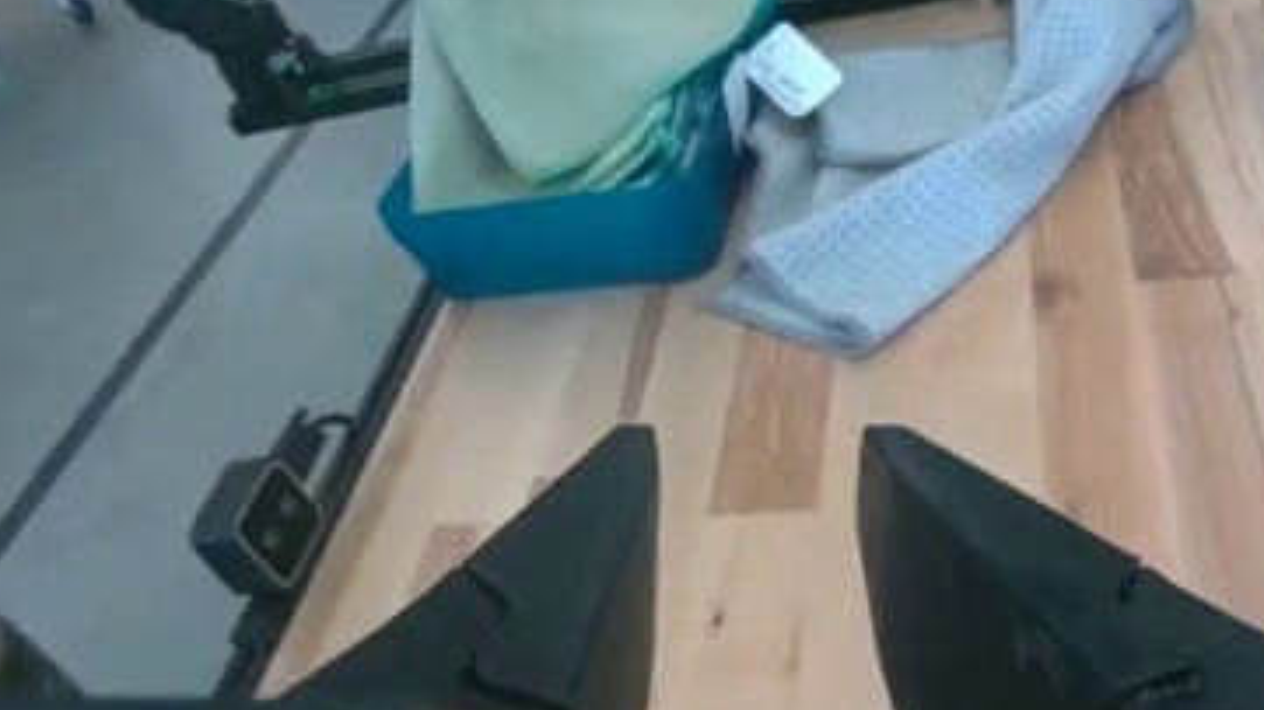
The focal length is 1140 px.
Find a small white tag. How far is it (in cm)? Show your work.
Location: (796, 75)
Opposite edges: (761, 40), (820, 99)
Apparent span = √((820 - 761)² + (99 - 40)²) = 83 px
Physical span ≈ 4.6 cm
Depth = focal length · physical span / apparent span = 1140 · 4.6 / 83 = 63.2 cm
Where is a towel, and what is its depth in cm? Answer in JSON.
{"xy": [912, 176], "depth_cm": 54.6}
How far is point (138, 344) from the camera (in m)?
2.465
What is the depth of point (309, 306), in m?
2.368
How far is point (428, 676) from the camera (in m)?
0.060
